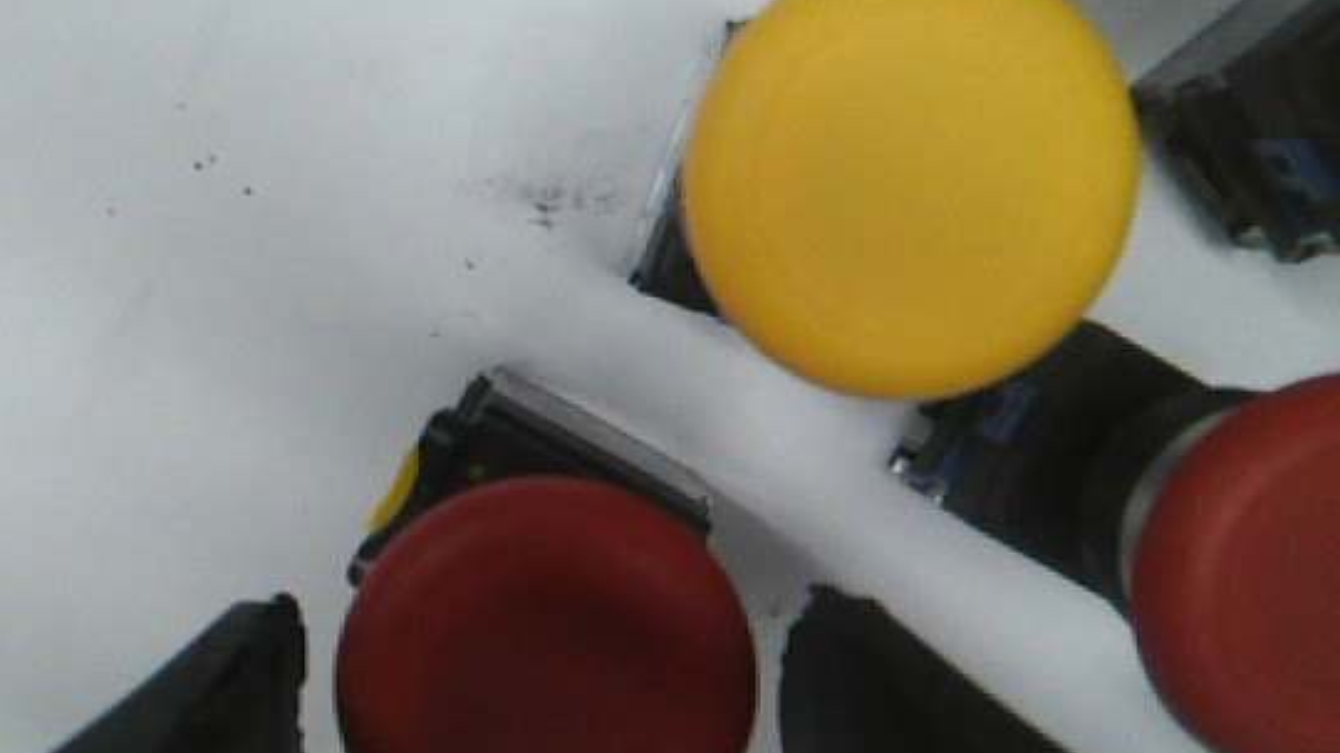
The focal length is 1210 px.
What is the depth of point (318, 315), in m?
0.179
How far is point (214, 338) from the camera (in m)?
0.179
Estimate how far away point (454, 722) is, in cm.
10.9
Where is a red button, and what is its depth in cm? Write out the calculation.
Position in the image: (551, 660)
Edge pixels: (338, 683), (754, 683)
Apparent size = 754 − 338 = 416 px
Real size ≈ 3.8 cm
Distance from the camera = focal length × real size / apparent size = 1210 × 3.8 / 416 = 11.1 cm
